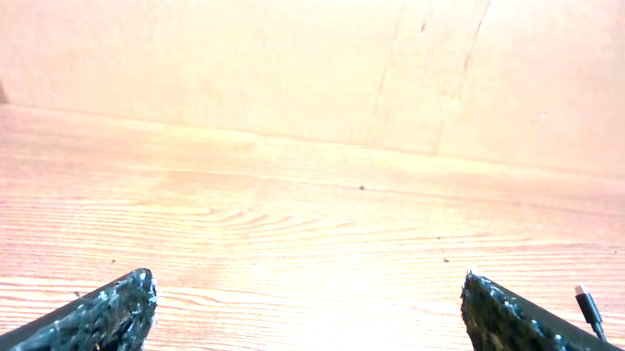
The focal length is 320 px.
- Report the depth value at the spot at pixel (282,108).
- I'd estimate 60.2cm.
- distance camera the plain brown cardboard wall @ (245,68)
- I'd say 56.3cm.
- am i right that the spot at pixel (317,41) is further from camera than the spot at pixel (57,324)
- yes
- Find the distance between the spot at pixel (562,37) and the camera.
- The depth is 56.1cm.
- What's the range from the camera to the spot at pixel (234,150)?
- That's 53.9cm.
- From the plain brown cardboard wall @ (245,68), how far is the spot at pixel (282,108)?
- About 9.7cm, straight-line.
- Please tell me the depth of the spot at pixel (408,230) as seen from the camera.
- Estimated at 41.6cm.
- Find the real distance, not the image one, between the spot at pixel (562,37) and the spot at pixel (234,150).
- The distance is about 61.5cm.
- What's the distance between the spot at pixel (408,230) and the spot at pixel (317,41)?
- Looks like 35.1cm.
